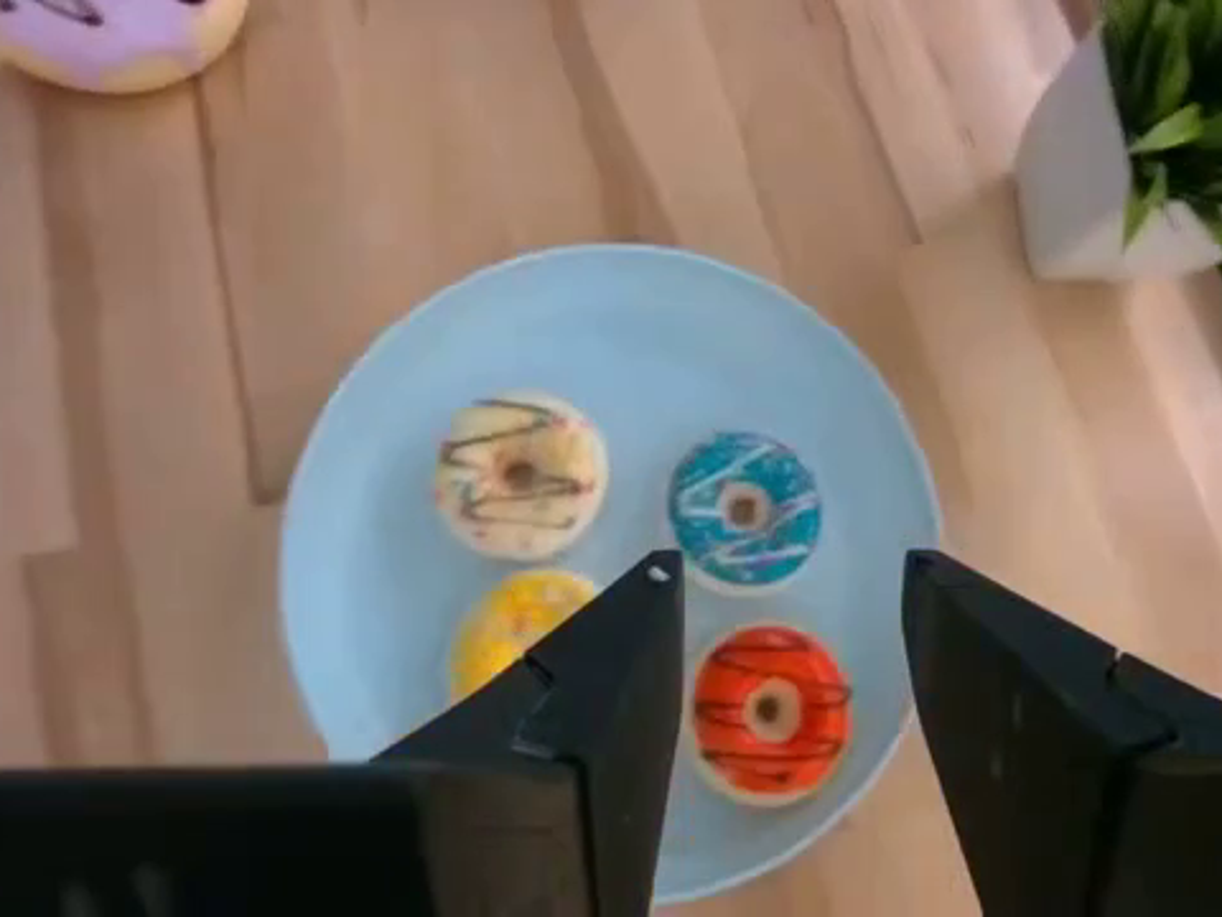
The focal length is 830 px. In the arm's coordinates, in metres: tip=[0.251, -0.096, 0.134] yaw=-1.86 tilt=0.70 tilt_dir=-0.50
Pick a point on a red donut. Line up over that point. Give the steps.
Red donut: at (770, 706)
Going straight down, the gripper lands at: (683, 672)
Gap right in the picture ~ 0.022 m
Gap up in the picture ~ -0.010 m
Picture right, in the arm's axes = (cos(yaw), sin(yaw)) = (cos(-1.86), sin(-1.86)) = (-0.285, -0.958)
Picture up, in the arm's axes = (-sin(yaw), cos(yaw)) = (0.958, -0.285)
Move = gap right * picture right + gap up * picture up = 0.022 * (-0.285, -0.958) + (-0.010) * (0.958, -0.285) = (-0.016, -0.018) m
Target = tip + move = (0.251, -0.096) + (-0.016, -0.018) = (0.235, -0.114) m
Length of the move = sqrt((-0.016)**2 + (-0.018)**2) = 0.024 m
Lined up already (within 0.02 m)? 0.024 >= 0.02, so no
